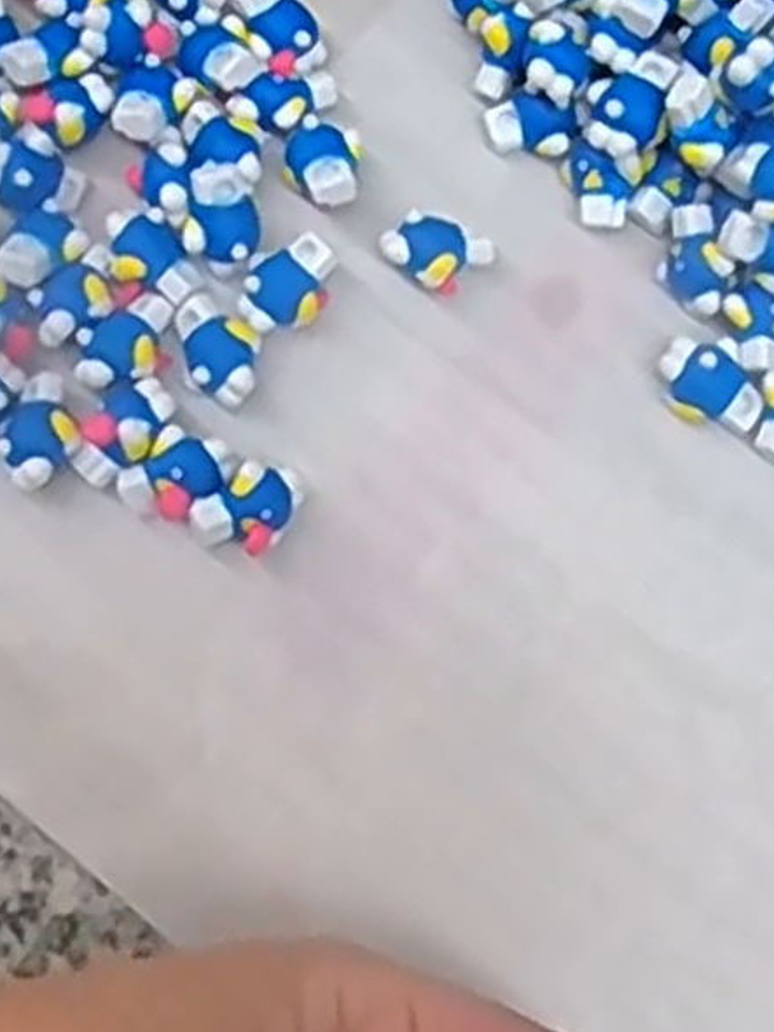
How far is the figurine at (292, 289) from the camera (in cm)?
27.3
